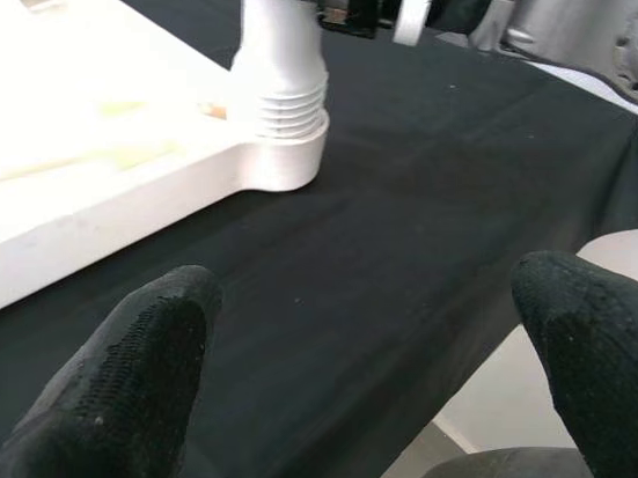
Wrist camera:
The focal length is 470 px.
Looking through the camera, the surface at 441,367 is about 0.29 m away.
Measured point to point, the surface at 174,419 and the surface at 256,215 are 0.25 m apart.
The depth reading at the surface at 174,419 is 0.08 m.
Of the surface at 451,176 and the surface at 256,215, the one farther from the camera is the surface at 451,176.
